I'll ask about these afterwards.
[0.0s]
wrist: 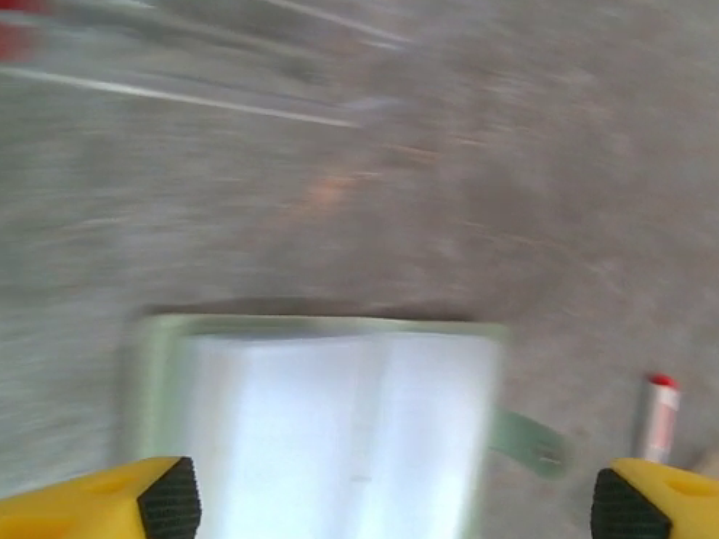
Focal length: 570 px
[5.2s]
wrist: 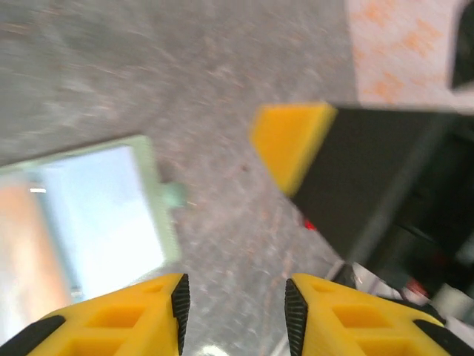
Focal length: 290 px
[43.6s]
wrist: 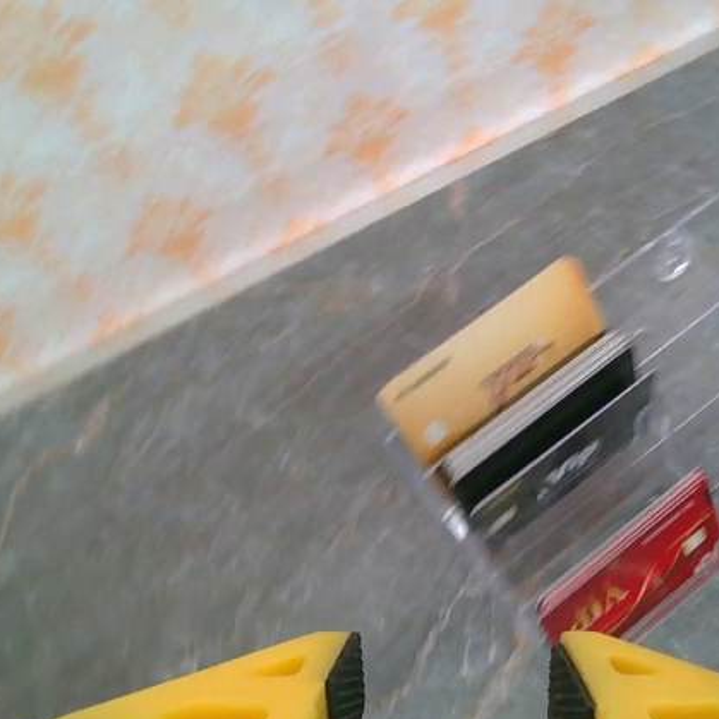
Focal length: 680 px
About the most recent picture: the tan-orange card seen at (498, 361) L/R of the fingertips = right
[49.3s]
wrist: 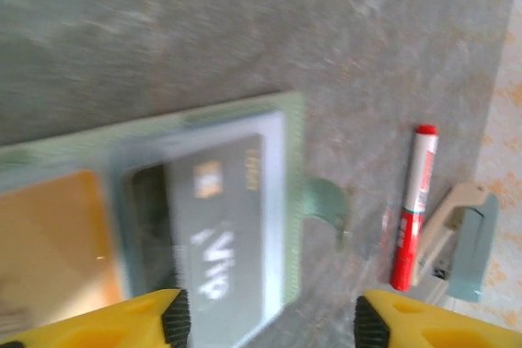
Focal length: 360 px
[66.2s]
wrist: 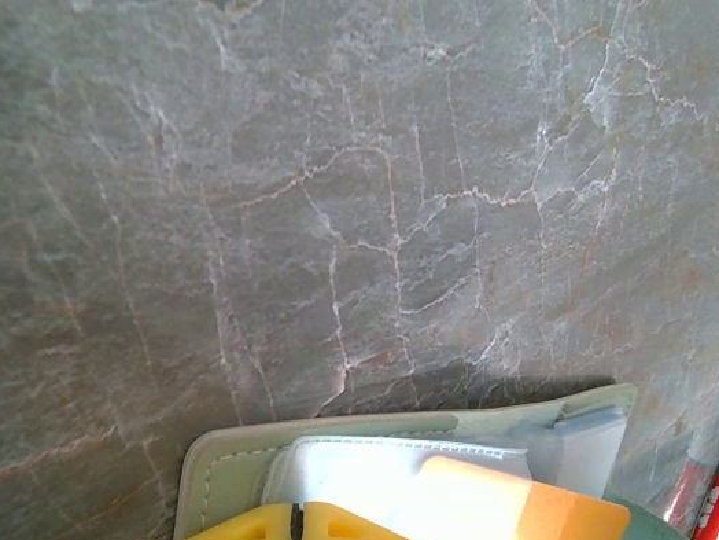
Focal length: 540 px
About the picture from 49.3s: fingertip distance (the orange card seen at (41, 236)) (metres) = 0.06
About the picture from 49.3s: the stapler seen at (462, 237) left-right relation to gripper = right
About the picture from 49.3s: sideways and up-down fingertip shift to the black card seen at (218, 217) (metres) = 0.02 to the left / 0.00 up
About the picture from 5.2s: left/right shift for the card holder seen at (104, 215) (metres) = 0.09 to the left
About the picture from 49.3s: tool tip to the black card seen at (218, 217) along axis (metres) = 0.04
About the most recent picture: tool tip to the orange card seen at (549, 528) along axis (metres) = 0.01
